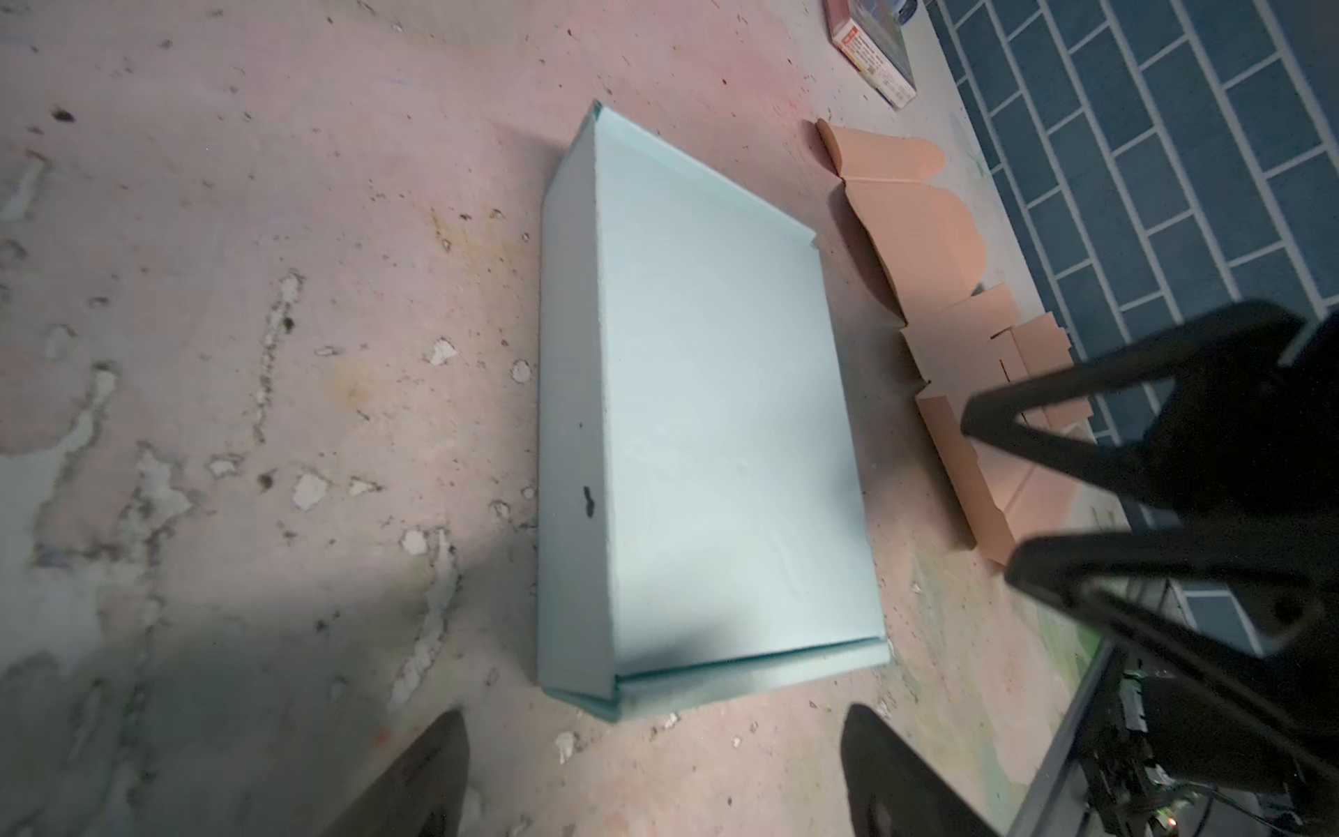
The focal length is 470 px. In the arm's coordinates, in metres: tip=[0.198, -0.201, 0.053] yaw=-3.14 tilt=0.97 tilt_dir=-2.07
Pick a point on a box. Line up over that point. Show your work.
Box: pixel (708, 588)
Where the gripper would land: (639, 727)
Gap right in the image: about 0.021 m
Gap up in the image: about 0.027 m
Image right, in the arm's axes = (cos(yaw), sin(yaw)) = (cos(-3.14), sin(-3.14)) = (-1.000, -0.002)
Image up, in the arm's axes = (-sin(yaw), cos(yaw)) = (0.002, -1.000)
Move = gap right * image right + gap up * image up = 0.021 * (-1.000, -0.002) + 0.027 * (0.002, -1.000) = (-0.021, -0.027) m
Target = tip + move = (0.198, -0.201) + (-0.021, -0.027) = (0.177, -0.228) m
Length of the move = sqrt((-0.021)^2 + (-0.027)^2) = 0.034 m
Lined up already (within 0.02 m)? 0.034 >= 0.02, so no
